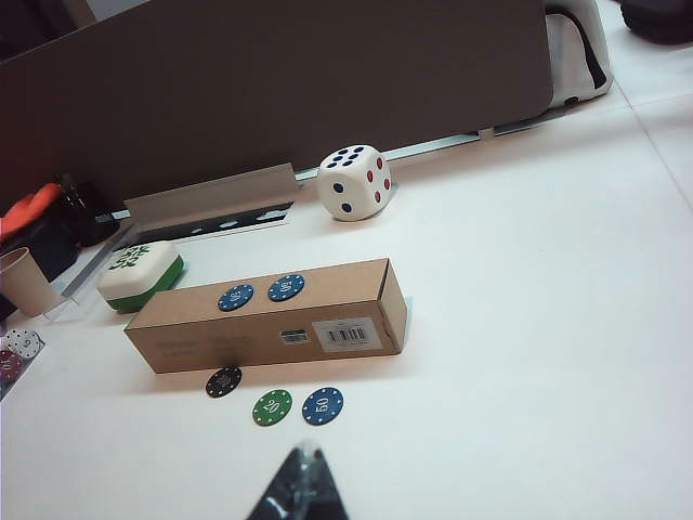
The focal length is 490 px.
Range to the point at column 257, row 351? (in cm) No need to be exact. 50
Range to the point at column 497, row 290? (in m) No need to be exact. 0.49
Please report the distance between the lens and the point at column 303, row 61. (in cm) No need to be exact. 76
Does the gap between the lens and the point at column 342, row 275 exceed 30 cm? Yes.
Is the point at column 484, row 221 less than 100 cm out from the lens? Yes.
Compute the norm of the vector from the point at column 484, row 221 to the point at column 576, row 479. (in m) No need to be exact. 0.33
